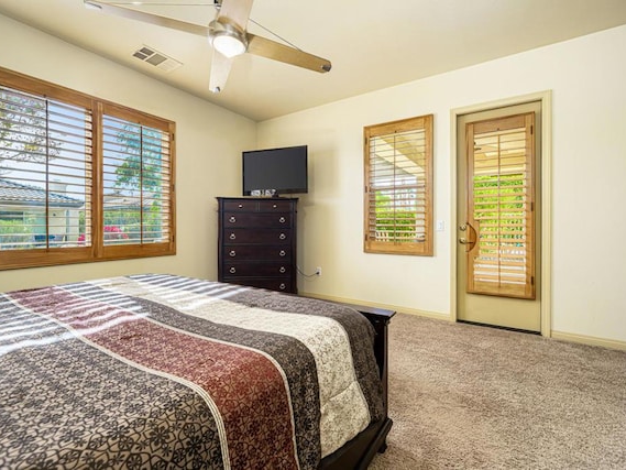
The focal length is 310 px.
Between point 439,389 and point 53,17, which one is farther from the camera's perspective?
point 53,17

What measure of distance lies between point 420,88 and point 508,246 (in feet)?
6.46

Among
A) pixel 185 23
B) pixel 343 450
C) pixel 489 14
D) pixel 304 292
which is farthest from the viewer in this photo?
pixel 304 292

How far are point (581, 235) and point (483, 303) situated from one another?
1.06 m

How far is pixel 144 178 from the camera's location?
342cm

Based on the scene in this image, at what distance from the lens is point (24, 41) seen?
8.60ft

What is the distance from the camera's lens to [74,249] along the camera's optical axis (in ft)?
9.57

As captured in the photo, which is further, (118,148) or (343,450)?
(118,148)

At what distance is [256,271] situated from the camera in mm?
3861

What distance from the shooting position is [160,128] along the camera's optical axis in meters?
3.57

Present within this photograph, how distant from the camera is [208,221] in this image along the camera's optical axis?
415 cm

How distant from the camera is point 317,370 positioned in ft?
3.35

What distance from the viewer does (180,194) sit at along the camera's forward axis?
12.5 feet

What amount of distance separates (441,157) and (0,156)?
3.95 meters

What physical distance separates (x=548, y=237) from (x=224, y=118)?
408cm

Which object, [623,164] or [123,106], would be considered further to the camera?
[123,106]

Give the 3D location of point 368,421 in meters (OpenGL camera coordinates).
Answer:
(0.22, -0.74, -1.22)

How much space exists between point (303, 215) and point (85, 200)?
2.52 meters

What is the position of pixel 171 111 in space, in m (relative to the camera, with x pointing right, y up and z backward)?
(-1.66, 1.45, -3.67)

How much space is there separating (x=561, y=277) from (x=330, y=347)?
2718 millimetres

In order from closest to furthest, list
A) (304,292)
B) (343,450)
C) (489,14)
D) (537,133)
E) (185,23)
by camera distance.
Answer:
(343,450) → (185,23) → (489,14) → (537,133) → (304,292)

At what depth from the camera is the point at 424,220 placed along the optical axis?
3.44m

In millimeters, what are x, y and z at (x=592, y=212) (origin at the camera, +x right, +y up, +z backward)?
(2419, 191, -2576)
